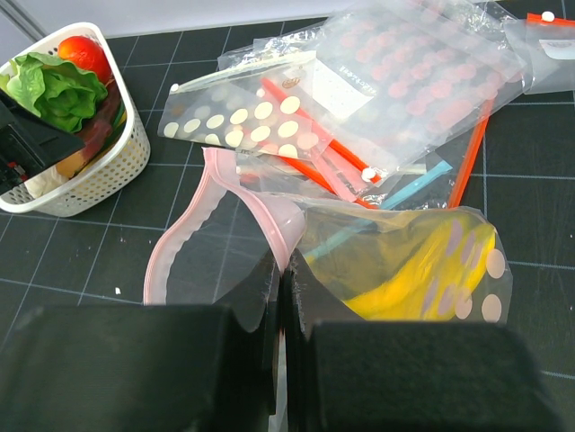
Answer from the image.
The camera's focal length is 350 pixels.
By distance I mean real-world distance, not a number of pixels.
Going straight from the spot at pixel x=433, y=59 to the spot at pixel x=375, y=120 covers 12.0 centimetres.
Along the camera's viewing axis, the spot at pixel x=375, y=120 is 48.1 centimetres out.
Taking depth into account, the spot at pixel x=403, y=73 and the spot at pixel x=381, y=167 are 15.6 centimetres apart.
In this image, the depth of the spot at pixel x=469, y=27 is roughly 48.7 centimetres.
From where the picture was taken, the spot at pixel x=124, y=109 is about 53.9 centimetres away.
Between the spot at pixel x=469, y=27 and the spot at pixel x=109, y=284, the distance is 62.3 centimetres.
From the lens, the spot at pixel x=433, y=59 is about 48.7 centimetres away.
